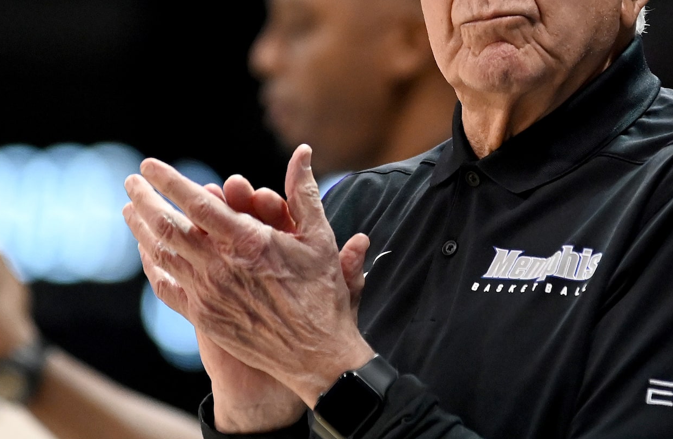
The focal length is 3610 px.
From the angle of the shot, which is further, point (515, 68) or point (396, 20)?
point (396, 20)

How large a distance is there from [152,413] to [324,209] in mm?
2088

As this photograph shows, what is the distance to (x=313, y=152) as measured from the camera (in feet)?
19.6

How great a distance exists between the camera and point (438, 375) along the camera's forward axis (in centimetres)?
305

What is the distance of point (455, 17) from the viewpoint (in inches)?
128

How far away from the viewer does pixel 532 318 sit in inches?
119

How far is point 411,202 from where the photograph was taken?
3.42 metres

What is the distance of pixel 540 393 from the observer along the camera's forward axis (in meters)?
2.96

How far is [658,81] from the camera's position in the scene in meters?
3.49

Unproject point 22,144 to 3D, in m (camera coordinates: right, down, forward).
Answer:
(-1.93, -0.46, 22.38)

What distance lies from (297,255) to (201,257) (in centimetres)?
8

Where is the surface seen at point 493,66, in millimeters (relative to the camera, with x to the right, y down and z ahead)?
(138, -135, 3188)

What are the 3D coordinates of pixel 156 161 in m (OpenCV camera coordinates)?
(-0.13, -0.04, 2.68)

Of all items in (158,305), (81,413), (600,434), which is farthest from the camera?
(158,305)

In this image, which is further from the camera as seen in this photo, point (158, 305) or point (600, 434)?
point (158, 305)

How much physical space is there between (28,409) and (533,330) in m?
2.35

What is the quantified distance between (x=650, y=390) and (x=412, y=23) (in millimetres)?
2953

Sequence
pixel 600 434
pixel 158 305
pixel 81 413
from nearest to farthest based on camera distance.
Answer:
pixel 600 434 → pixel 81 413 → pixel 158 305

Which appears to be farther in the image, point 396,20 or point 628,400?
point 396,20

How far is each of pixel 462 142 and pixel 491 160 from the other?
0.38 feet

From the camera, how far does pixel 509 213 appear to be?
10.5 feet

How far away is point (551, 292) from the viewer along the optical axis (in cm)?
302

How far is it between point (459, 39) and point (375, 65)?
245 centimetres
